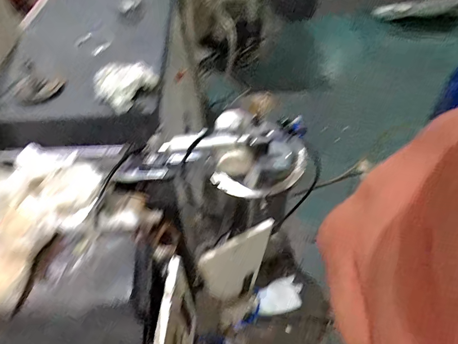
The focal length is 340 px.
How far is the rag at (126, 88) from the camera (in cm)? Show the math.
Edges: (92, 82), (158, 82)
Physical span ≈ 13.4 cm
Apparent span = 158 - 92 = 66 px
Depth = focal length × physical span / apparent span = 340 × 13.4 / 66 = 69.0 cm
